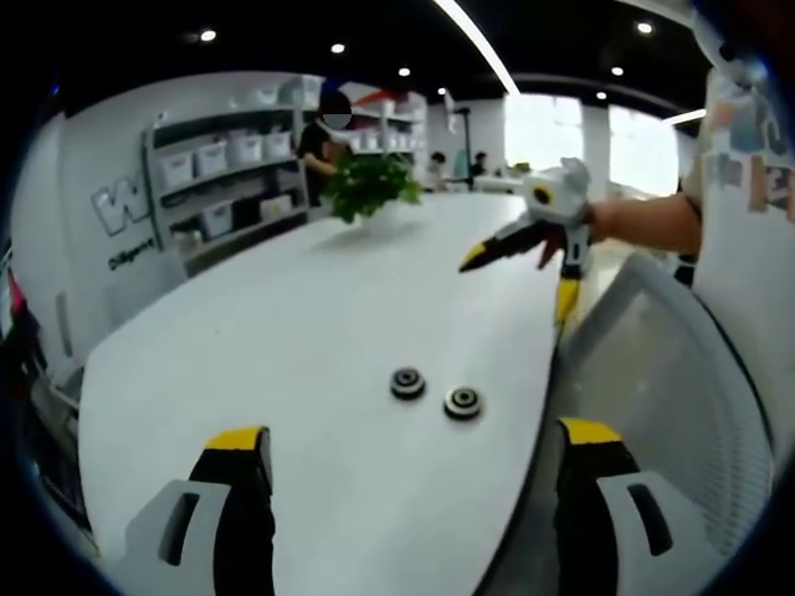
Prompt: Is the width of the small metal wheel at (406, 385) larger than 100 millimeters?
[A] No
[B] Yes
Response: A

Prompt: If the green plant at (365, 183) were pushed to the small metal wheel at (406, 385), would it move closer to the viewer or farther from the viewer?
[A] farther
[B] closer
Response: B

Prompt: To get to the small metal wheel at (406, 385), does the green plant at (365, 183) need to travel up or down in the frame?
[A] up
[B] down
Response: B

